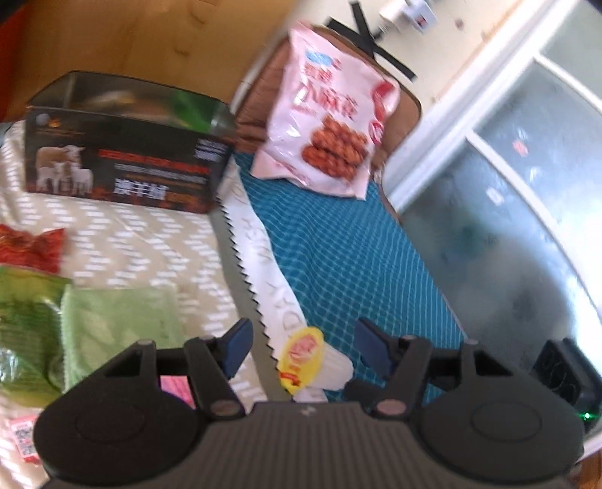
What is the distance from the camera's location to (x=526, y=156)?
15.52 inches

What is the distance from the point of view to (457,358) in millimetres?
85

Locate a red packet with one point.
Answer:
[30, 250]

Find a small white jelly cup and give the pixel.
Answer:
(320, 363)

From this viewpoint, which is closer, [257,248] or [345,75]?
[257,248]

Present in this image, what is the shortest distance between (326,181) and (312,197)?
1.33 inches

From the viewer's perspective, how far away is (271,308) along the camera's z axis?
231 millimetres

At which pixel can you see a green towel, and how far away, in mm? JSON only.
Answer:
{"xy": [120, 324], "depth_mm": 133}

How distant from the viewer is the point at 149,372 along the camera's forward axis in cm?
7.1

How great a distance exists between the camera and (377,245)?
1.324 ft

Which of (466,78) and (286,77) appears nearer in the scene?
(286,77)

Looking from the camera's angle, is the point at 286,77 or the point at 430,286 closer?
the point at 286,77

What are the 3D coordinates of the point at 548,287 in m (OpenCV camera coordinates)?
(0.446, 0.054, 0.376)

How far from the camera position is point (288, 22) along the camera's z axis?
0.935ft

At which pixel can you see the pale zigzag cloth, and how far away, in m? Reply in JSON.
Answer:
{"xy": [124, 241], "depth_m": 0.191}

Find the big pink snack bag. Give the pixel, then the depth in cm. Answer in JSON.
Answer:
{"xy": [324, 120], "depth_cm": 34.4}

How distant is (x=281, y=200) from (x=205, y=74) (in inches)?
8.74

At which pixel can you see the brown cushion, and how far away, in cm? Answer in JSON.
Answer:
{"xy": [406, 109], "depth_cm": 50.0}

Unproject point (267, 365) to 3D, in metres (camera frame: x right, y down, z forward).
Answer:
(-0.030, 0.079, 0.196)

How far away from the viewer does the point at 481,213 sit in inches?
19.18

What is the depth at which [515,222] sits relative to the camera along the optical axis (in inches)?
16.89

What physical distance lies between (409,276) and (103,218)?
0.398m

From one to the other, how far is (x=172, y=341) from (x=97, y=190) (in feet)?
0.512
